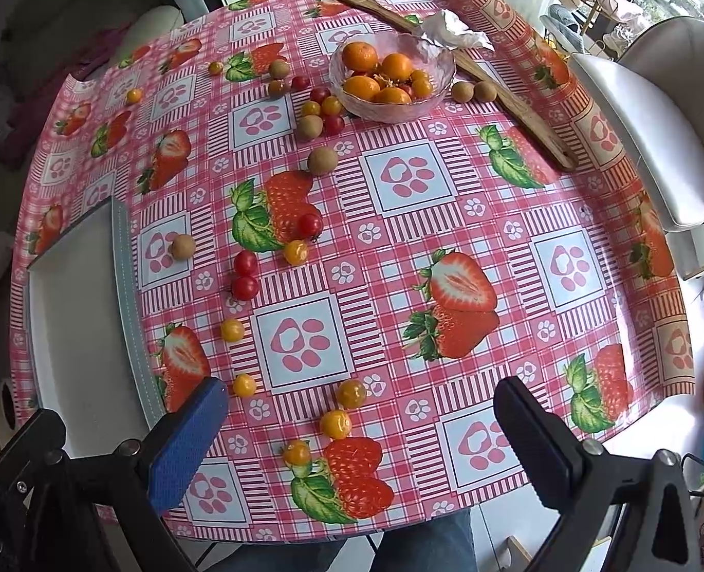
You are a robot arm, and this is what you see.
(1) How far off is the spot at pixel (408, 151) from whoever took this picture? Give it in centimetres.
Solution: 28.3 cm
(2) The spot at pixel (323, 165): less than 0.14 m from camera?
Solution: nope
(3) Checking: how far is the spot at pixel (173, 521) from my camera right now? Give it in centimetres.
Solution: 22.1 cm
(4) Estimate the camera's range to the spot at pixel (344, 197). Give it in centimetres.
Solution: 27.8 cm
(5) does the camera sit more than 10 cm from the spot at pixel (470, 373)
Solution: yep
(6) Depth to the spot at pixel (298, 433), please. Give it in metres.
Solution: 0.239 m
